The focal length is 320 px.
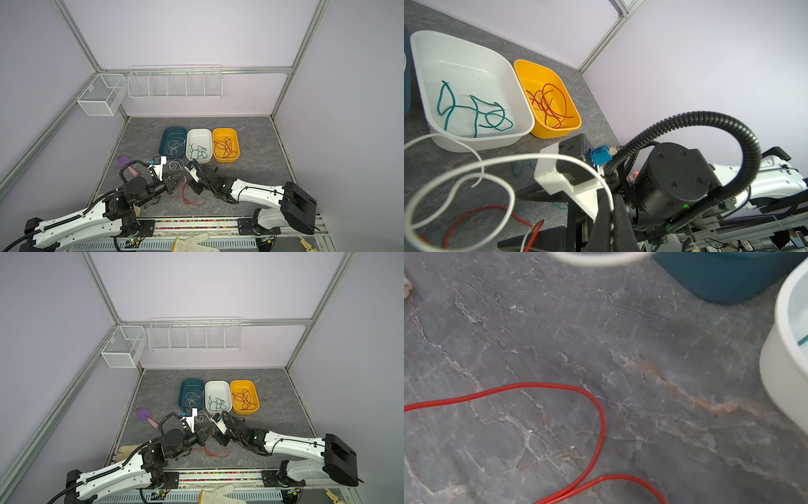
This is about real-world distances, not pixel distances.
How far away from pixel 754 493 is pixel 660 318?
138mm

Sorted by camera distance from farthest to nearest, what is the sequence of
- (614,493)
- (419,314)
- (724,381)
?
(419,314) → (724,381) → (614,493)

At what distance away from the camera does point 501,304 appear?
285mm

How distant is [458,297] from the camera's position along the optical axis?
292 millimetres

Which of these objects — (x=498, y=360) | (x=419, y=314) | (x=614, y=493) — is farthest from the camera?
(x=419, y=314)

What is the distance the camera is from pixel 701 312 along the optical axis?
0.27 m

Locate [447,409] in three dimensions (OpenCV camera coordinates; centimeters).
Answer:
(-12.5, 2.3, 24.3)

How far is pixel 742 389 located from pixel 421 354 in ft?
0.86

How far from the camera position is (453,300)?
290mm

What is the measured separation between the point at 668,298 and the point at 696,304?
0.02 m

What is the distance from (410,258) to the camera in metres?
0.32

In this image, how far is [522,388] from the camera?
247 mm

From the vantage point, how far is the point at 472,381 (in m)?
0.25

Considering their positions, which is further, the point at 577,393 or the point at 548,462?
the point at 577,393

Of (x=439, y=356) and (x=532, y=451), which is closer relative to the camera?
(x=532, y=451)

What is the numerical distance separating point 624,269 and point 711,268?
88 millimetres

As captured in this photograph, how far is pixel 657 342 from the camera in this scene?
10.11 inches

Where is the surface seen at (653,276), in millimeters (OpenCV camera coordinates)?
(41, -84, 285)

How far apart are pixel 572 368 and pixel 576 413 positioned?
0.118ft

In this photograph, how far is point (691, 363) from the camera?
0.809ft

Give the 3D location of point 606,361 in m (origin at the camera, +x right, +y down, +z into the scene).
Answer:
(0.000, -0.013, 0.253)

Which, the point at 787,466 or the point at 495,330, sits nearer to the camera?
the point at 787,466

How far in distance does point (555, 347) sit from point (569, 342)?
0.01 meters
